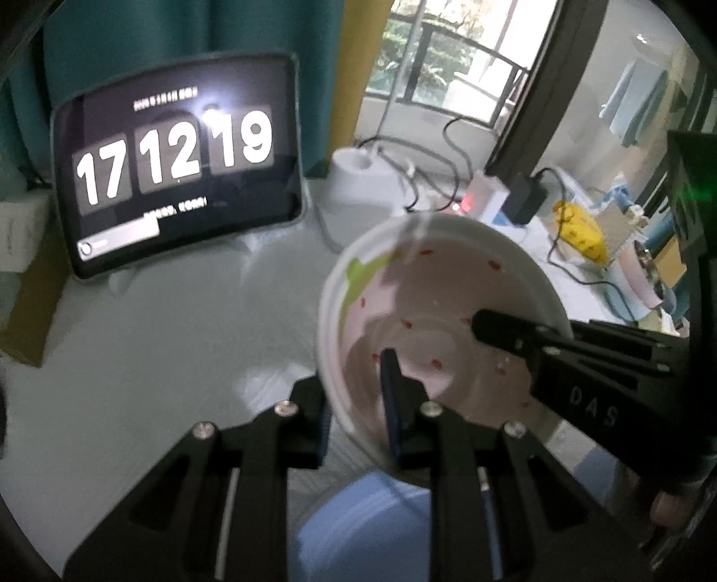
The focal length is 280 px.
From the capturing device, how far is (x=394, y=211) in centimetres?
29.1

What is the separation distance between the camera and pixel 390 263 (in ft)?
0.438

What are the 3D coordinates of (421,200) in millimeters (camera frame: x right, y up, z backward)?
(88, 118, -347)

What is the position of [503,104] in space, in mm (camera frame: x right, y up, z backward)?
(1147, 1431, -1536)

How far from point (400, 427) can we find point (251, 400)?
0.433 ft

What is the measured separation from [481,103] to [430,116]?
633mm

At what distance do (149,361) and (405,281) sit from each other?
0.193 meters

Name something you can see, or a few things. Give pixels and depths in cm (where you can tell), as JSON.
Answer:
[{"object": "blue dish", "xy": [358, 529]}, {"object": "white bowl", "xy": [438, 296], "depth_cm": 15.3}]

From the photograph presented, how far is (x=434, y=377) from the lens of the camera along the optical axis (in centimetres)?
14.5

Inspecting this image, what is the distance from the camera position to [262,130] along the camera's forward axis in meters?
0.206

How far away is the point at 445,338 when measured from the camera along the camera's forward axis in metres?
0.154

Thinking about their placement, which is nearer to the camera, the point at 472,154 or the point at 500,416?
the point at 500,416

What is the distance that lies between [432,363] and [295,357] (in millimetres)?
100

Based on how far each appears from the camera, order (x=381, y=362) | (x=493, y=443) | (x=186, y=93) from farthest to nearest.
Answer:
(x=186, y=93) > (x=381, y=362) > (x=493, y=443)

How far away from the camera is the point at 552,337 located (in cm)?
9.3

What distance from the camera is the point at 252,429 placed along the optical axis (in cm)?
6.8

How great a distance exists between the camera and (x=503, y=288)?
137 millimetres

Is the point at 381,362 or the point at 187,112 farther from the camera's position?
the point at 187,112
